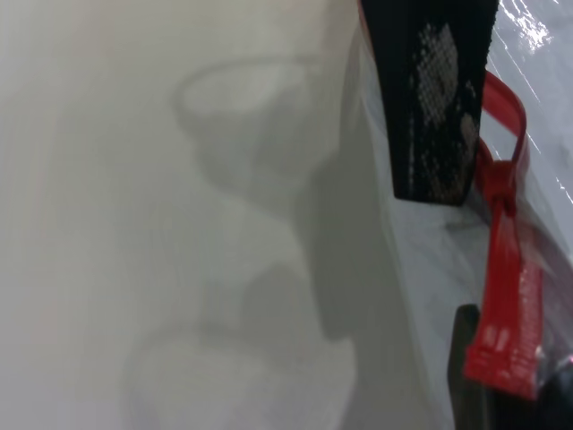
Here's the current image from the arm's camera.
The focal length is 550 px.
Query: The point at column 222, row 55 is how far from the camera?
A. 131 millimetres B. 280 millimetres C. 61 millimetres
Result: B.
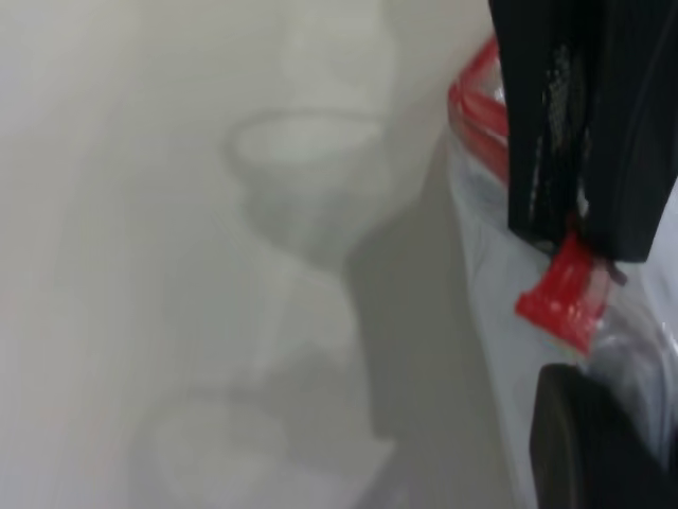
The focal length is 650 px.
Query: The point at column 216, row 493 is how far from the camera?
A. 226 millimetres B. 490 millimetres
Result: A.
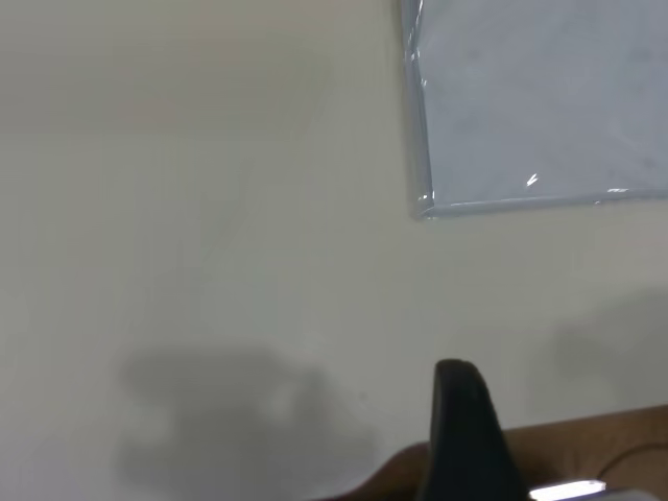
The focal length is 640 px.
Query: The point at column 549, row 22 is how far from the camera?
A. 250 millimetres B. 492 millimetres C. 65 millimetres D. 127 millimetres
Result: B.
